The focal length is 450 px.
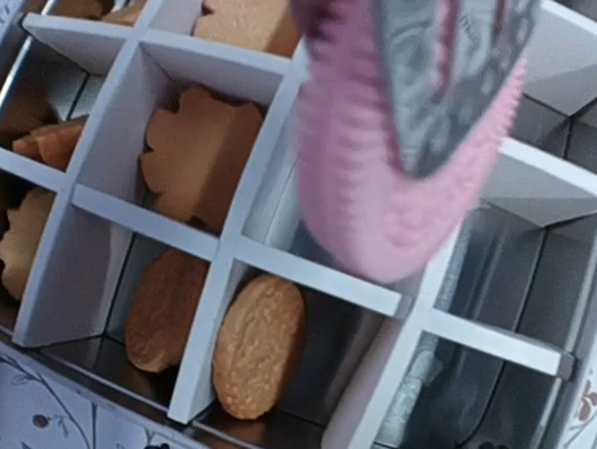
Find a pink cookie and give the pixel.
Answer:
(354, 183)

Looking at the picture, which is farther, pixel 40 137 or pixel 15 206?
pixel 15 206

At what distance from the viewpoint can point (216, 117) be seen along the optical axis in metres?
0.134

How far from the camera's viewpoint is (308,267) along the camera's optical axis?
98mm

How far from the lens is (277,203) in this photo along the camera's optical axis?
115 millimetres

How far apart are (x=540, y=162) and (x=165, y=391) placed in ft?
0.364

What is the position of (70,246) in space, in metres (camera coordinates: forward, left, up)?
(0.112, 0.062, -0.005)

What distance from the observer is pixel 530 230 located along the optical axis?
14.3 cm

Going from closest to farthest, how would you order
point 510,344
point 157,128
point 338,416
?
point 510,344, point 338,416, point 157,128

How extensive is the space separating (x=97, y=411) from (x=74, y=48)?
0.420 feet

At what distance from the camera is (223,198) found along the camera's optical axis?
13.4 cm

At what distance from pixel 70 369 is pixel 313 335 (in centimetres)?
7.7

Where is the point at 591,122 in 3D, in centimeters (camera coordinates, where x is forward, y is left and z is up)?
(12.4, -9.5, 3.4)

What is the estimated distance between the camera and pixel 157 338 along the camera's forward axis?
4.87 inches

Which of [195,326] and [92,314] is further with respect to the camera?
[92,314]

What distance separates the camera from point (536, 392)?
10.1cm

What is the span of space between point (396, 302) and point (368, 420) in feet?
0.088

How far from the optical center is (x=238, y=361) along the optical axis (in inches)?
4.24
